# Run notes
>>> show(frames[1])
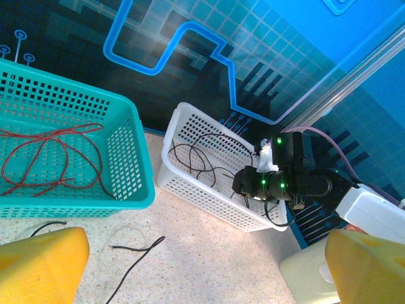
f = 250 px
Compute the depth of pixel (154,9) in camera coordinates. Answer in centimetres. The depth of pixel (154,9) is 45.9cm.
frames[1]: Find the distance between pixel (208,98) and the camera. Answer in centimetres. Seen from the camera, pixel (208,98) lies at a depth of 67.7cm.
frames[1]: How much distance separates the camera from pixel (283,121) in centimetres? The depth of pixel (283,121) is 85.9cm.
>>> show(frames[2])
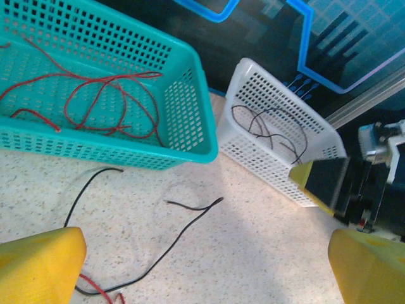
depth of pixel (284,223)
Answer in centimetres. Seen from the camera, pixel (284,223) lies at a depth of 52.1cm.
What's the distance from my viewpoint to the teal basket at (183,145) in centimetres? The distance between the lens and the teal basket at (183,145) is 41.0cm.
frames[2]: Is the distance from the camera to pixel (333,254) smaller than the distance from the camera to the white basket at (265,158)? Yes.
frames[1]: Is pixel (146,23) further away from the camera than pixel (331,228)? No.
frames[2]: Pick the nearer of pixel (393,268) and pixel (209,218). Of pixel (393,268) and pixel (209,218), the lower depth value goes to pixel (393,268).
